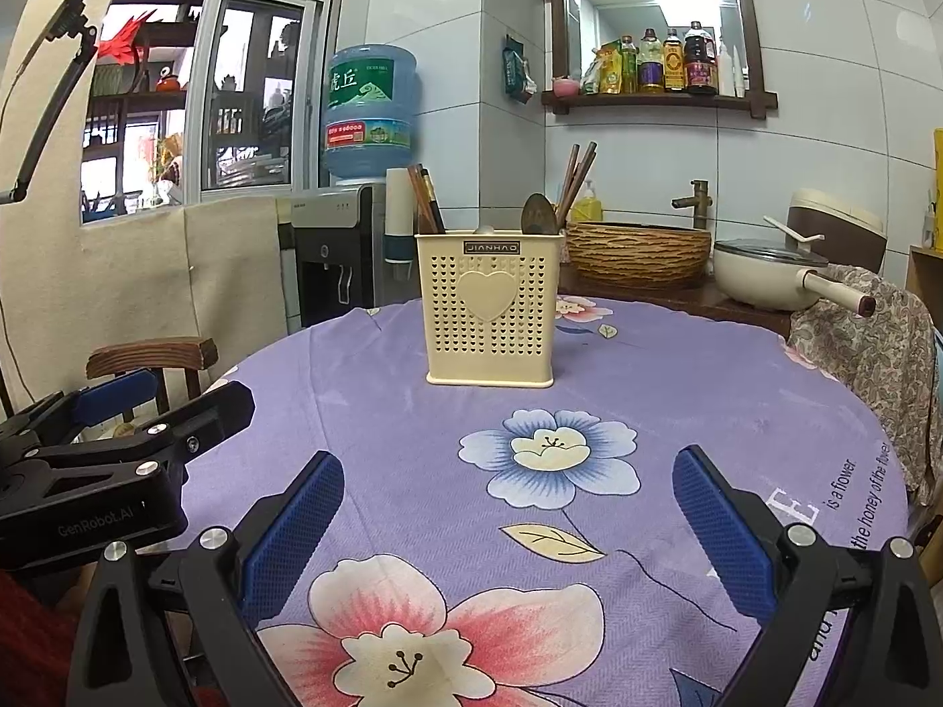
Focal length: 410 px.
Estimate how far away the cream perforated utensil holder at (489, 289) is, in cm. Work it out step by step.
Actual size ≈ 13.0 cm
Edge pixels: (423, 307), (555, 310)
Size in the image = √((555 − 423)² + (310 − 307)²) = 132 px
Depth = focal length × actual size ÷ size in the image = 410 × 13.0 ÷ 132 = 40.4 cm
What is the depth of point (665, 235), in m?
0.848
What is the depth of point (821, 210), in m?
0.773
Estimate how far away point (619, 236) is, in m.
0.877
